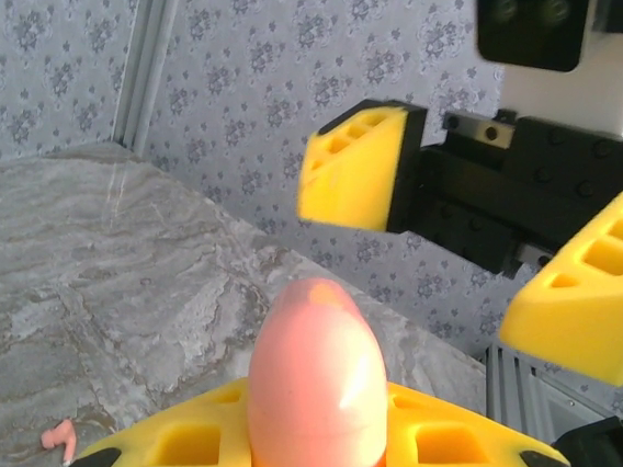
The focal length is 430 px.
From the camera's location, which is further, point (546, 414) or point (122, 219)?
point (546, 414)

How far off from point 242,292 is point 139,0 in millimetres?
478

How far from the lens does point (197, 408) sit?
73mm

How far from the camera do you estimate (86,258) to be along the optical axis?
18.81 inches

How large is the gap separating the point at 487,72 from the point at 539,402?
0.470 meters

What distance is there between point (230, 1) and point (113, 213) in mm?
359

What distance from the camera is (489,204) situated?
0.511 feet

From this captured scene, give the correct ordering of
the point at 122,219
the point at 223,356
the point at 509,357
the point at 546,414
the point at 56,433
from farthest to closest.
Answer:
the point at 509,357 → the point at 546,414 → the point at 122,219 → the point at 223,356 → the point at 56,433

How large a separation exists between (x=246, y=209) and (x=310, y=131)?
0.604ft

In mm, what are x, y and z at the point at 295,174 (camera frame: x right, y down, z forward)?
(-26, -95, 706)

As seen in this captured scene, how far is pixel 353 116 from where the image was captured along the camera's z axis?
0.182 meters

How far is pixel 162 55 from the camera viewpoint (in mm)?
710

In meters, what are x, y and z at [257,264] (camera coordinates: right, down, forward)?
(-0.077, 0.044, 0.605)

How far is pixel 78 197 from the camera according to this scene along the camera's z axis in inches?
21.99

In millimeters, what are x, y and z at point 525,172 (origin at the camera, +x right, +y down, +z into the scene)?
(71, -20, 143)

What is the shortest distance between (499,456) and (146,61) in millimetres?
777

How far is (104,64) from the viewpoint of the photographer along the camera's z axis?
0.660 m

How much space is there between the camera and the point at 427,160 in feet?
0.561

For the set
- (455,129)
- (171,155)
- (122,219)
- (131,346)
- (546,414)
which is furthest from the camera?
(171,155)

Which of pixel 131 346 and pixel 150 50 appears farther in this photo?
pixel 150 50

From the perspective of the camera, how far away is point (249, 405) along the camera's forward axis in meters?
0.063

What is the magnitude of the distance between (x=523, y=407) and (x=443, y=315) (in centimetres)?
17.3

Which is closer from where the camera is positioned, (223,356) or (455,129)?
(455,129)
